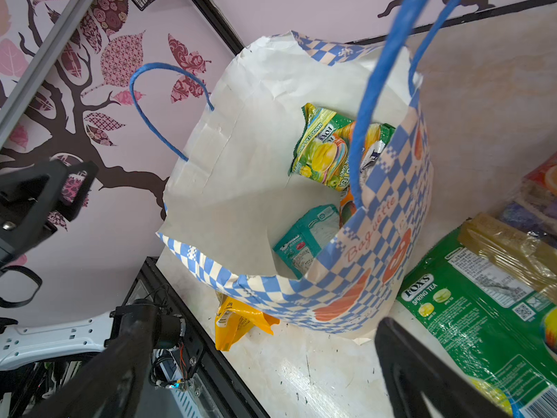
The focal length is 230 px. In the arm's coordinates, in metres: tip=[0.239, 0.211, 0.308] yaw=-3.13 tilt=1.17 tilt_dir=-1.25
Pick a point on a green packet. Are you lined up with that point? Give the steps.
Green packet: pixel (310, 234)
Spot straight below the gripper: (404, 362)
Gap right in the image ≈ -0.092 m
Gap up in the image ≈ 0.179 m
Image right, in the arm's axes = (cos(yaw), sin(yaw)) = (cos(-3.13), sin(-3.13)) = (-1.000, -0.012)
Image up, in the arm's axes = (-sin(yaw), cos(yaw)) = (0.012, -1.000)
Move = gap right * image right + gap up * image up = -0.092 * (-1.000, -0.012) + 0.179 * (0.012, -1.000) = (0.094, -0.178) m
Goal = tip + move = (0.239, 0.211) + (0.094, -0.178) = (0.333, 0.033) m
Distance to move = sqrt(0.094^2 + (-0.178)^2) = 0.201 m
Lined up (within 0.02 m)? 0.201 >= 0.02, so no
